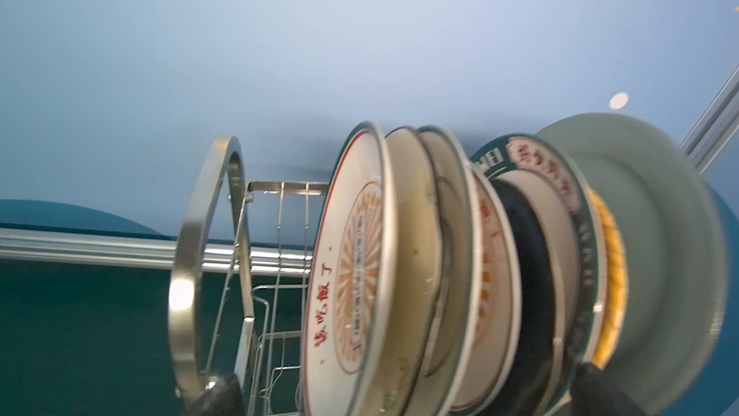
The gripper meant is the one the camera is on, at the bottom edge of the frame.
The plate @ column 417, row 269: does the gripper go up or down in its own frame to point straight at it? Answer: down
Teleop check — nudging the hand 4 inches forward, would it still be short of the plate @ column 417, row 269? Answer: no
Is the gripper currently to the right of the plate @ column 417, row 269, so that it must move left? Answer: no
